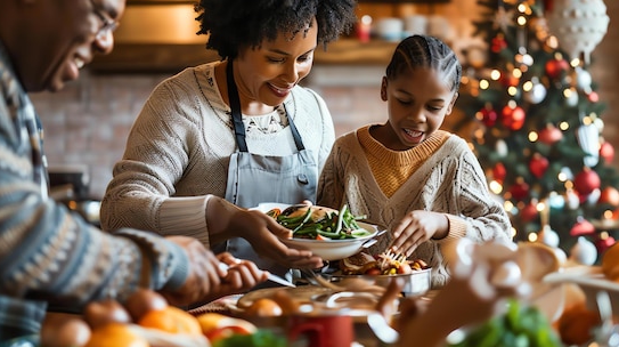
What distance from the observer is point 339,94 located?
6.44m

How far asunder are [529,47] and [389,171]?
3.21 metres

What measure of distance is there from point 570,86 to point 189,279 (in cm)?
432

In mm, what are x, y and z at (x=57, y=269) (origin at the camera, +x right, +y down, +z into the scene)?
(-319, 122, 1115)

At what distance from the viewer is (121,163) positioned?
7.63 feet

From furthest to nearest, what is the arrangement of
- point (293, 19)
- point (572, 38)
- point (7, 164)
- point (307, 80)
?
1. point (307, 80)
2. point (572, 38)
3. point (293, 19)
4. point (7, 164)

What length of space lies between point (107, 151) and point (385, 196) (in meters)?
4.40

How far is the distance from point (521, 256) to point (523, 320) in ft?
1.35

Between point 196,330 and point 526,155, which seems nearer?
point 196,330

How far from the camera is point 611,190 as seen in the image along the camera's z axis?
5.18 m

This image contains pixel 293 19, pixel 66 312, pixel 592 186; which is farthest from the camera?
pixel 592 186

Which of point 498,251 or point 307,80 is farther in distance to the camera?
point 307,80

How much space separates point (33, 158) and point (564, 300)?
34.5 inches

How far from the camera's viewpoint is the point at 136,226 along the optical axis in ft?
7.10

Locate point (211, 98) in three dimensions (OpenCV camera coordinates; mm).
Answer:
(-273, -208, 2456)

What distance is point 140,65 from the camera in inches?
248

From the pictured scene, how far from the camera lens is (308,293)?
5.77 ft

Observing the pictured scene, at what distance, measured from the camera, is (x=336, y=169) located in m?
2.53

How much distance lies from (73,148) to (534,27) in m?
3.36

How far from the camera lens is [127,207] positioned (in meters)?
2.18

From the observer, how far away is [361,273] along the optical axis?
2.01 meters

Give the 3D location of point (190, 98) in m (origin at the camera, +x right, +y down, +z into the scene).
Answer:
(-0.33, -0.20, 2.42)

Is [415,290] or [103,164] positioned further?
[103,164]
